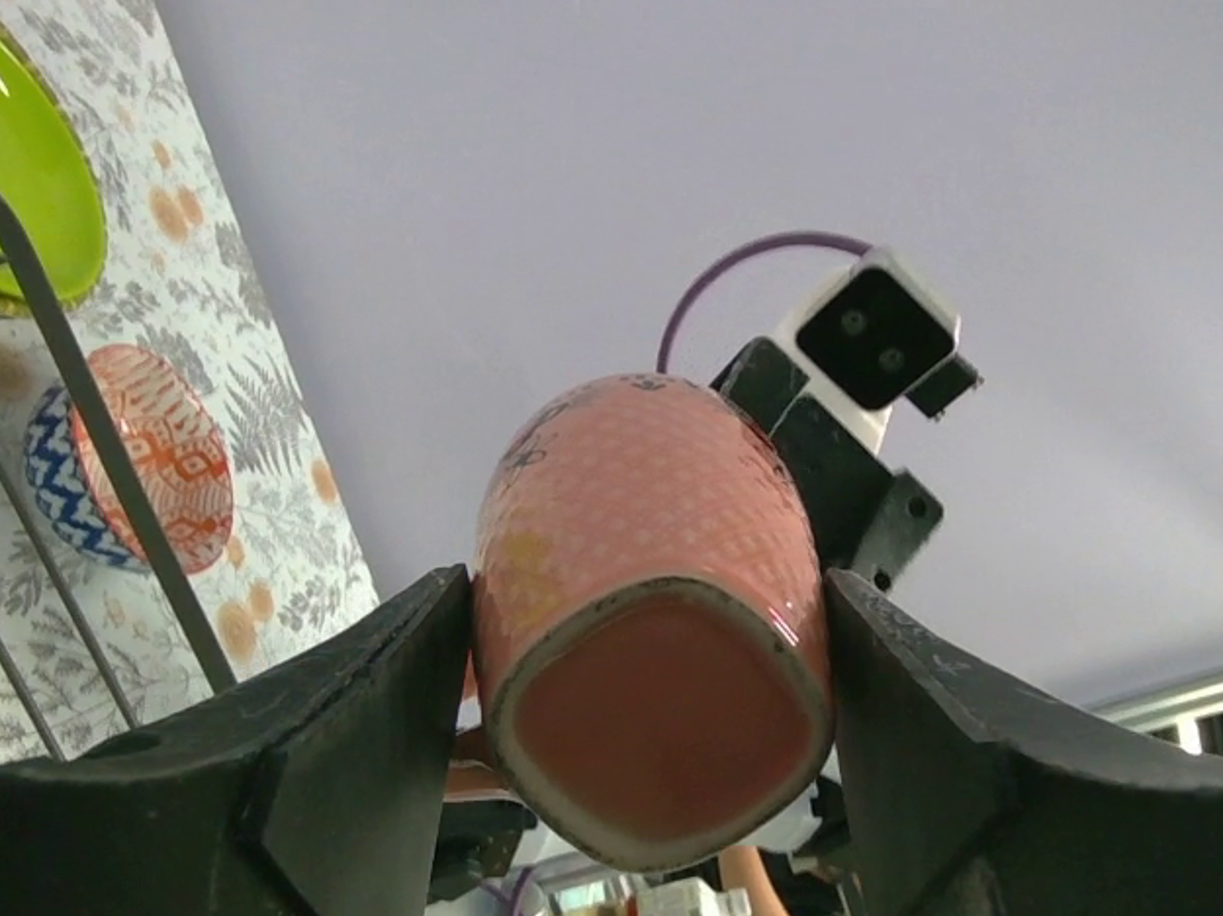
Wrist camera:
If the small salmon mug @ x=648, y=607 were pushed to the reddish patterned bowl @ x=165, y=421, would it move closer to the viewer or farther from the viewer?
(A) closer
(B) farther
(B)
For a robot that picked up the reddish patterned bowl @ x=165, y=421, which way would it carry it to reach the small salmon mug @ x=648, y=607, left or right in the frame?
(A) right
(B) left
(A)
In this photo, which way must the reddish patterned bowl @ x=165, y=421 travel vertically to reach the small salmon mug @ x=648, y=607: up or down?
(A) up
(B) down
(B)
Is the small salmon mug @ x=648, y=607 too wide for fingers limited to a 2 centimeters opening?
(A) No
(B) Yes
(B)
